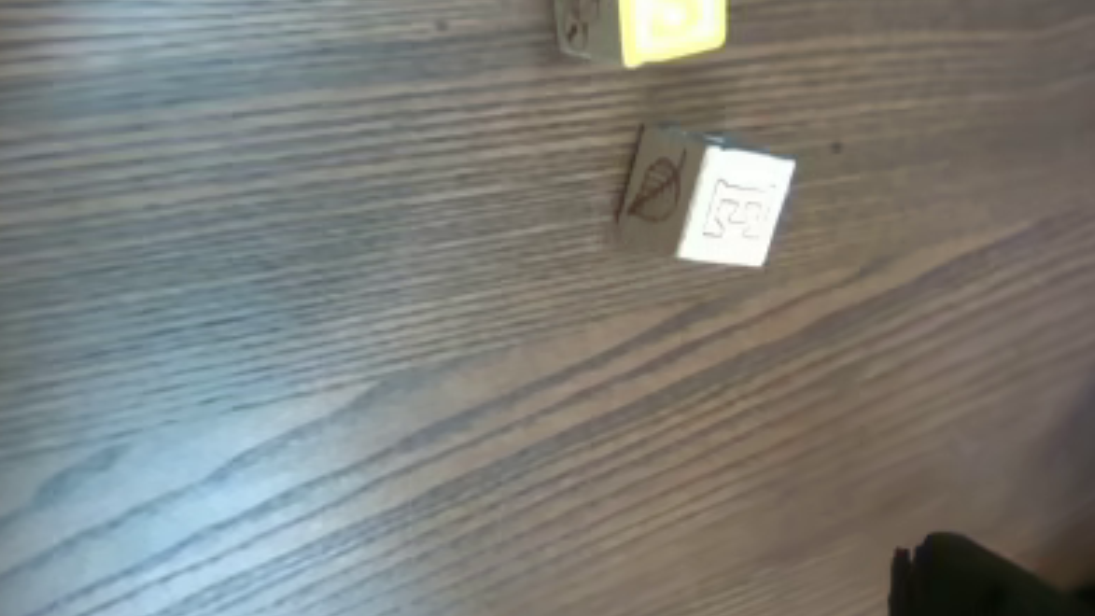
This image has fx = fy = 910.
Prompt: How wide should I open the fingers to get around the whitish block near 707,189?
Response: 4.0 cm

